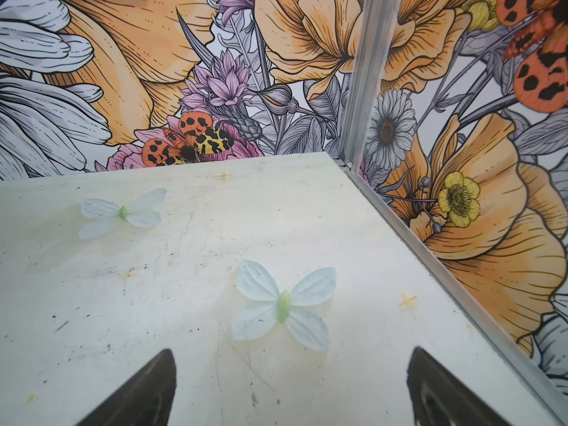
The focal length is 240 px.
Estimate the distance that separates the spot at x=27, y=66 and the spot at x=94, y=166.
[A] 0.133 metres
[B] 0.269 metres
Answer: [A]
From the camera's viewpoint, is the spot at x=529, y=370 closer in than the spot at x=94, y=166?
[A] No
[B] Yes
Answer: [B]
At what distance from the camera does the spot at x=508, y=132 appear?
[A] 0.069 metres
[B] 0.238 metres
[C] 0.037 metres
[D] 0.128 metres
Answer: [B]
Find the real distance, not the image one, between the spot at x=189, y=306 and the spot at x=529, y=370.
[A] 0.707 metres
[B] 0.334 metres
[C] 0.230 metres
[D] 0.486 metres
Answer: [B]
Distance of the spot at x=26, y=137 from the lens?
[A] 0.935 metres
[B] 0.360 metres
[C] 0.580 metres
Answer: [B]
